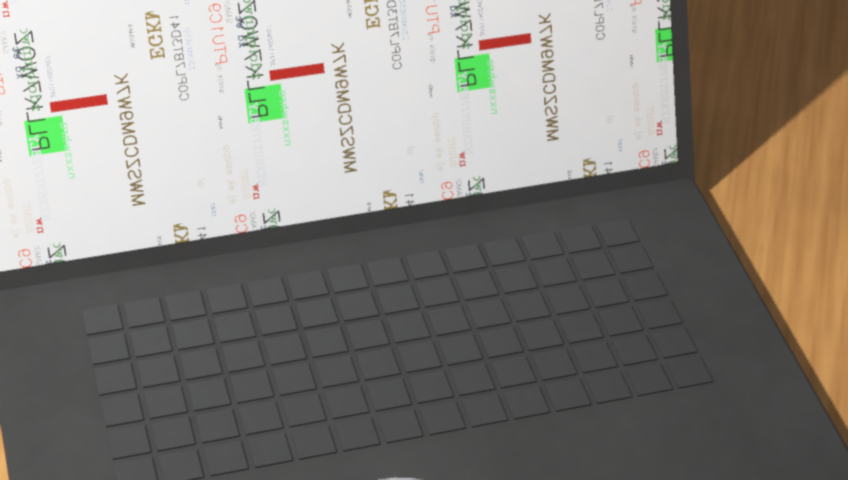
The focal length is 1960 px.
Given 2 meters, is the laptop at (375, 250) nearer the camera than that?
yes
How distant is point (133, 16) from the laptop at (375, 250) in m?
0.158
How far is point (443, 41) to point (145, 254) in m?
0.171
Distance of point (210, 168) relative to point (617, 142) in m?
0.199
